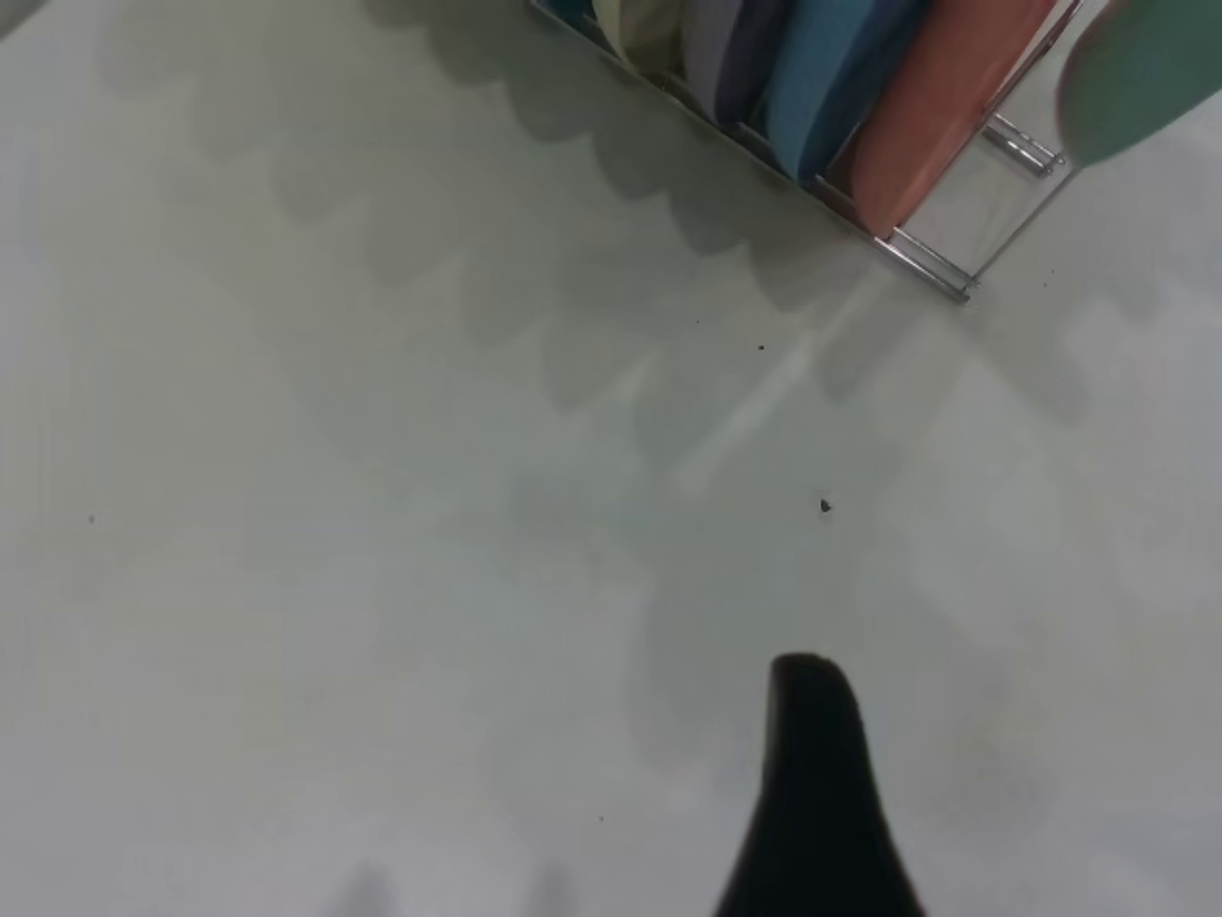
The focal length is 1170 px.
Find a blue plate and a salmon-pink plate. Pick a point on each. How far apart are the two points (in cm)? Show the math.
Blue plate: at (831, 86), depth ≈ 33.4 cm
Salmon-pink plate: at (946, 106), depth ≈ 34.8 cm
Gap in the image plane ≈ 3.6 cm
Depth gap = 34.8 - 33.4 = 1.4 cm
Straight-line distance = sqrt(gap in the image plane^2 + depth gap^2) = sqrt(3.6^2 + 1.4^2) = 3.9 cm
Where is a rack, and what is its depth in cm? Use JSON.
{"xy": [965, 237], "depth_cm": 49.8}
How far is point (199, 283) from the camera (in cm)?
40.1
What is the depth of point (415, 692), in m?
0.369
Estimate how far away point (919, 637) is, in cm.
42.1
